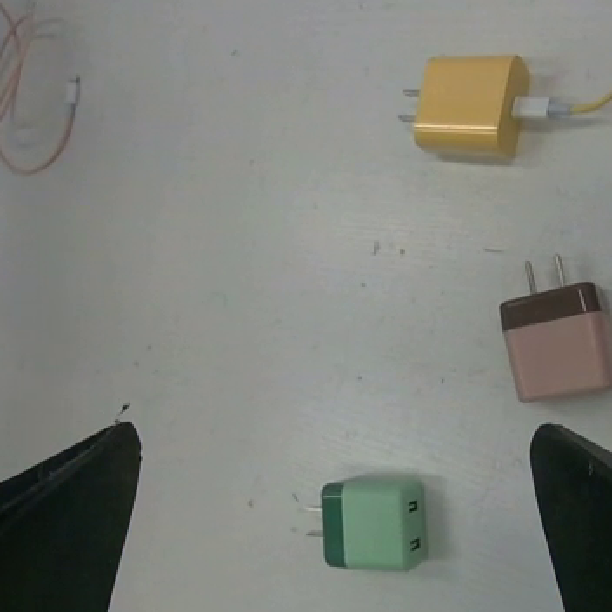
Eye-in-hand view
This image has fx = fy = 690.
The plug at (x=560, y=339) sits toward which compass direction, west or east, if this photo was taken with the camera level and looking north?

east

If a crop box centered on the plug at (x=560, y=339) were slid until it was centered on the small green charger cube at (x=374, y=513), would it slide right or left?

left

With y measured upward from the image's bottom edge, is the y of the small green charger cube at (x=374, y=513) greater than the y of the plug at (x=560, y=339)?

no

